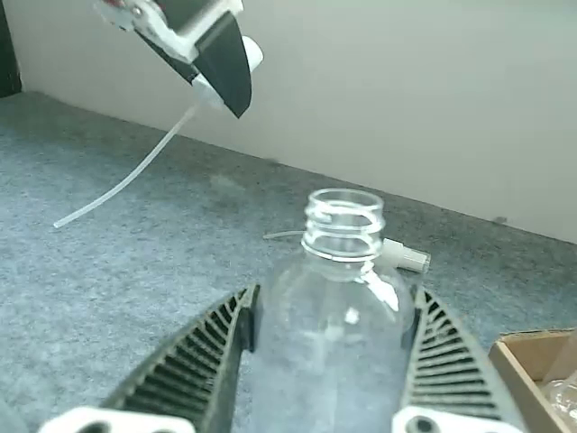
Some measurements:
Looking at the pale wall at (407, 98) and the box at (533, 360), the camera sits closer to the box.
Between the box at (533, 360) and the pale wall at (407, 98), the distance is 27 cm.
The vector from point (351, 335) to point (318, 69) has a length of 39 cm.
Comparing point (38, 73) with point (10, 234), the nearer to the camera is point (10, 234).
The depth of point (3, 339) is 25 cm.
Measured from the camera, the farther of point (351, 335) and point (335, 157) is point (335, 157).
The image puts point (318, 69) at a depth of 45 cm.
From the lens, point (16, 289) is about 29 cm away.
